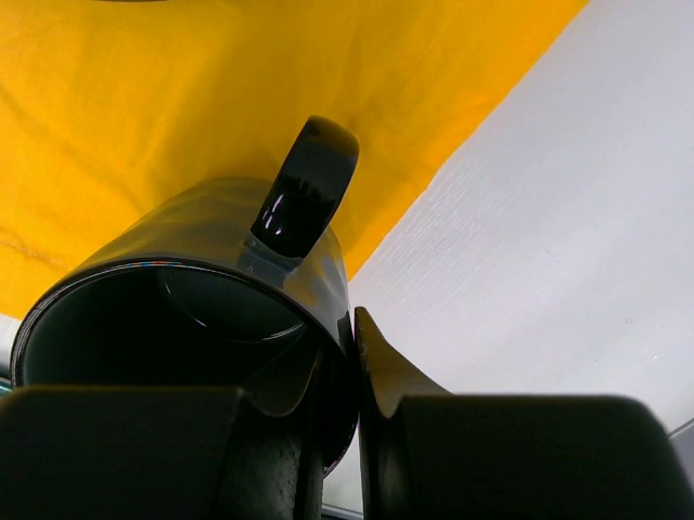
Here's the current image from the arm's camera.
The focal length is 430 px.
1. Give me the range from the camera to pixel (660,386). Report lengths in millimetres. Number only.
326
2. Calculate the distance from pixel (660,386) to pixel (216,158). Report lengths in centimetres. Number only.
36.2
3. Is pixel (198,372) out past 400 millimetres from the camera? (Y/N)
N
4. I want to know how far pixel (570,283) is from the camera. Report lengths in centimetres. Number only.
24.8
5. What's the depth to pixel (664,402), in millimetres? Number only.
341
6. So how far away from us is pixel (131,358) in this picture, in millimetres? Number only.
144
